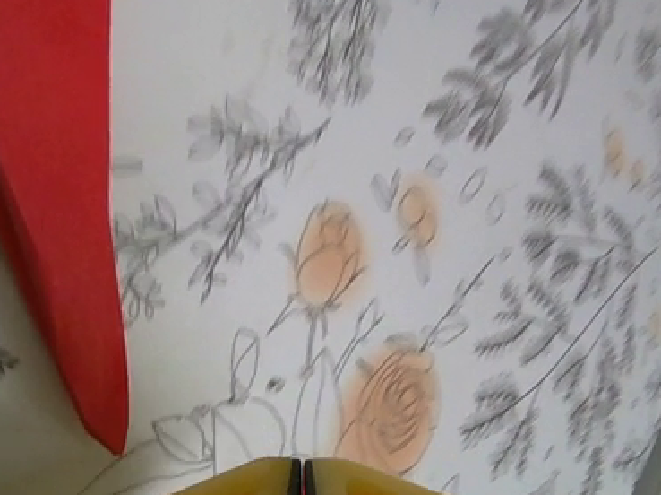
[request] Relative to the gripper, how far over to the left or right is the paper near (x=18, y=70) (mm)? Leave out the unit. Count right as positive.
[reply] -36
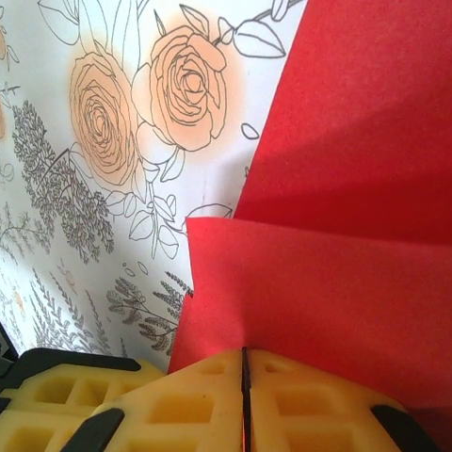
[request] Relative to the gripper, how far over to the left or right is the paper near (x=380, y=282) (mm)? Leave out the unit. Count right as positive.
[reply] +22
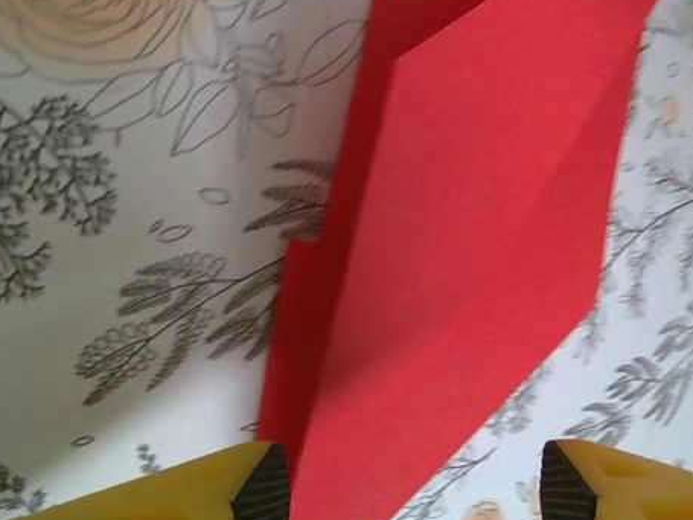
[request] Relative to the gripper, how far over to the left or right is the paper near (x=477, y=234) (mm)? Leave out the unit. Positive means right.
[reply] +14
